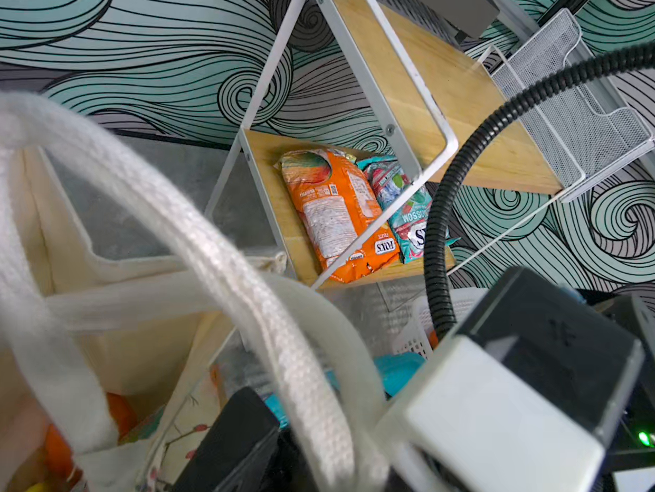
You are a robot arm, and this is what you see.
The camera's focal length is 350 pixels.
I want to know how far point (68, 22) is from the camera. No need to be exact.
Approximately 44 centimeters
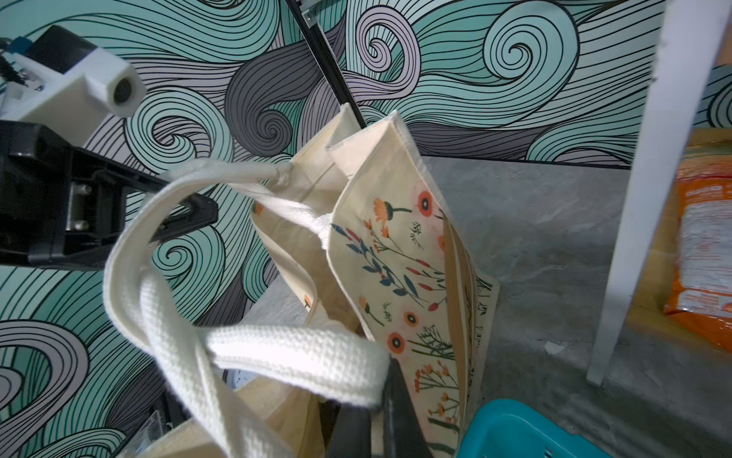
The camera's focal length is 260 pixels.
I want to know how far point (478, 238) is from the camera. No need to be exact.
Approximately 46 centimeters
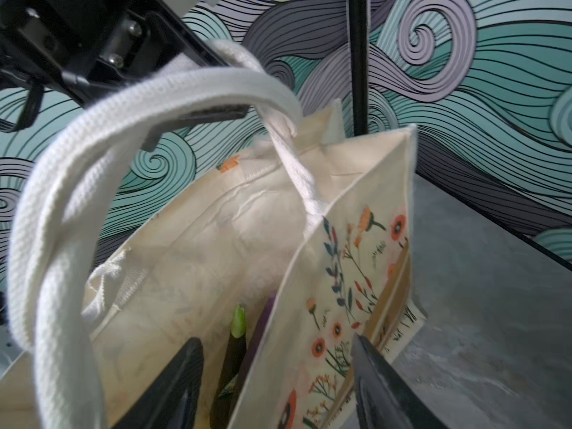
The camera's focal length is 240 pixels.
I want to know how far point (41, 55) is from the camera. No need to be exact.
Approximately 11 centimeters
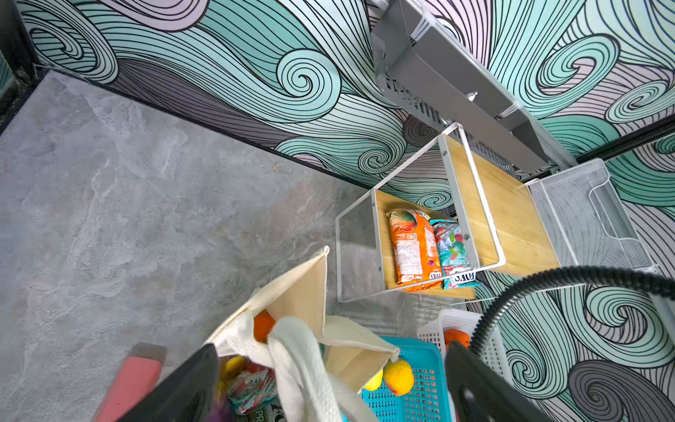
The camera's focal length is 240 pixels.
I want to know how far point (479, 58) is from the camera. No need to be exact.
Approximately 44 centimeters
